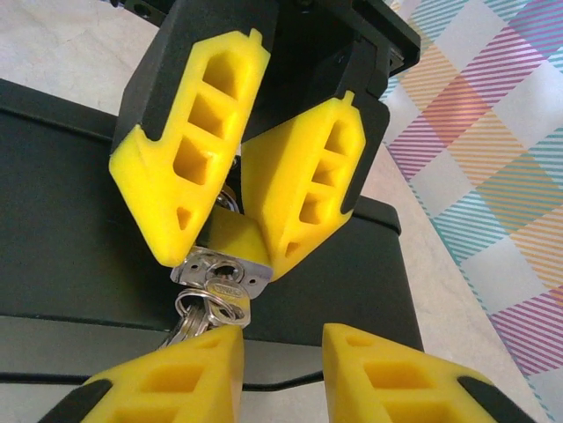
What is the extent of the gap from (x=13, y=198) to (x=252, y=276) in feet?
0.269

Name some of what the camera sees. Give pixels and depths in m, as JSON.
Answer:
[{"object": "black box", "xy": [70, 247], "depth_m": 0.112}]

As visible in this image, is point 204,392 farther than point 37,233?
No

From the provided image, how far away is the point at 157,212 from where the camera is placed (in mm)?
87

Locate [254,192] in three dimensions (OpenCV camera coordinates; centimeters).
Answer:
(-0.9, -0.8, 13.0)

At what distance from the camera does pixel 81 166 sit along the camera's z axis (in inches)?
5.08

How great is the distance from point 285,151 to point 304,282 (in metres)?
0.063

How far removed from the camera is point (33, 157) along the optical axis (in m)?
0.121

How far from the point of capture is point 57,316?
0.332 ft

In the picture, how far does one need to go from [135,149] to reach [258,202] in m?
0.052

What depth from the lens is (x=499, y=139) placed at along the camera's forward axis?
518mm

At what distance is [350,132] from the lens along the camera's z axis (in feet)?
0.369

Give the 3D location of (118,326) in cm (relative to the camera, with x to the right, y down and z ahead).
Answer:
(-5.0, 3.6, 10.8)

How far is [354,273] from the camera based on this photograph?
0.171 metres

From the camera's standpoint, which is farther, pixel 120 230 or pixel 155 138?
pixel 120 230

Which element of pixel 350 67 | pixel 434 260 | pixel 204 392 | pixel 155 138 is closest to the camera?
pixel 204 392

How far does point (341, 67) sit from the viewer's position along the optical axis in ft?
0.354

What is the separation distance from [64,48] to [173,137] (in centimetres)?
45.2
